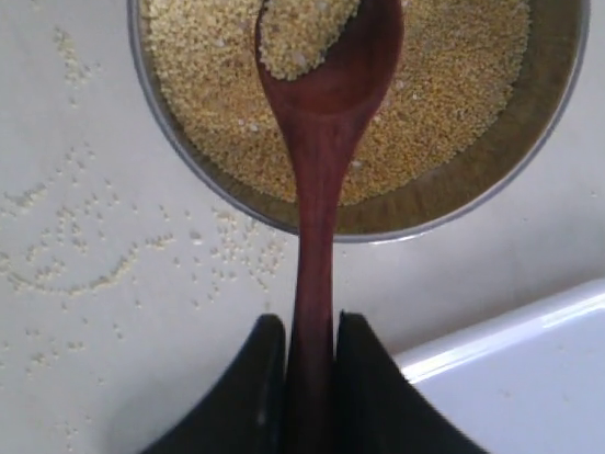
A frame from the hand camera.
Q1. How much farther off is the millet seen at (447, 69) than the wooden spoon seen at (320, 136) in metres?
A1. 0.072 metres

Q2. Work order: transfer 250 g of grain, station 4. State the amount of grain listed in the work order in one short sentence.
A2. The work order lists 250 g of grain.

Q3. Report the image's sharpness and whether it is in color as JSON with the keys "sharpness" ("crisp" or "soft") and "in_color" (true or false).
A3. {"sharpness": "soft", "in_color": true}

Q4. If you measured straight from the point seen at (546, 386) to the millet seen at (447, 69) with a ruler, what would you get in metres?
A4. 0.154 metres

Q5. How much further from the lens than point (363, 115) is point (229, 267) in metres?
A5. 0.113 metres

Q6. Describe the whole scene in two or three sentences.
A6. A black gripper holds a dark reddish-brown spoon with small yellowish grains in its bowl, above a round metal container of the same kind of grains. More grains are scattered over the pale surface to the left. A white object with a raised edge is partly visible at the lower right.

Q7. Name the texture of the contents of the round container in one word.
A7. Grainy

